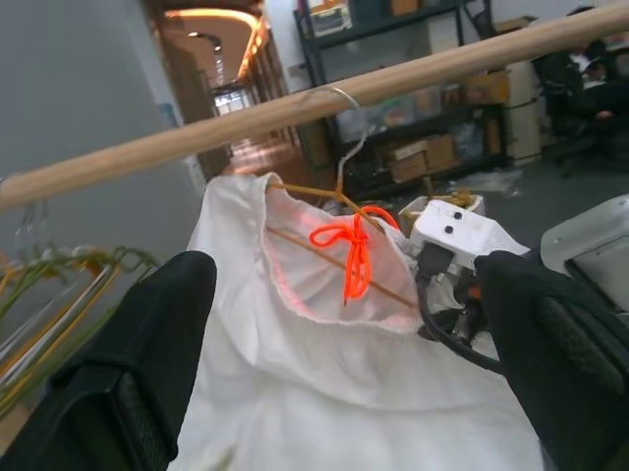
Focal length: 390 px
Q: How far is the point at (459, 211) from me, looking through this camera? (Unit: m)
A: Looks like 0.260 meters.
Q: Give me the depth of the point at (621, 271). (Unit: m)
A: Around 0.227 meters.
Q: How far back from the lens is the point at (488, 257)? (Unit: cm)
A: About 9.8 centimeters.
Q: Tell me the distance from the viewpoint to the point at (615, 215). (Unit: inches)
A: Its depth is about 9.2 inches.
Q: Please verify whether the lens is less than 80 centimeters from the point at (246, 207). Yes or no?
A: Yes.
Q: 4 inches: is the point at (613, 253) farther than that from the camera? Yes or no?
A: Yes.
